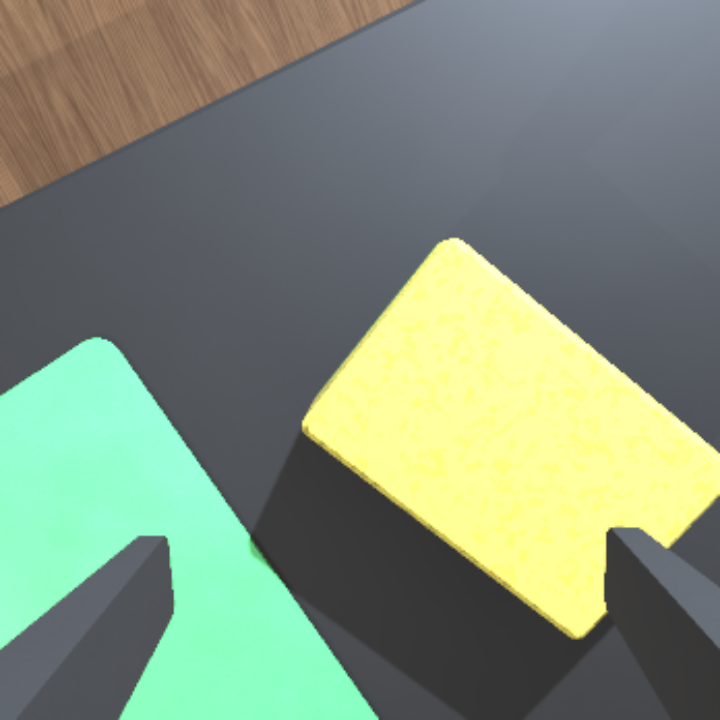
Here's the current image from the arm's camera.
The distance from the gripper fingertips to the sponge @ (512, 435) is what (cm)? 6.3 centimeters
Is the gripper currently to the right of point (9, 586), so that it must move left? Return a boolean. True
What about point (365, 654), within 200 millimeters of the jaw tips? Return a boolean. True
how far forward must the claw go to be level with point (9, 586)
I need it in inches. 3.4 inches
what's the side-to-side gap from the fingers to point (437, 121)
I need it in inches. 0.6 inches to the right
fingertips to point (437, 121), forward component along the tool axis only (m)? 0.088 meters
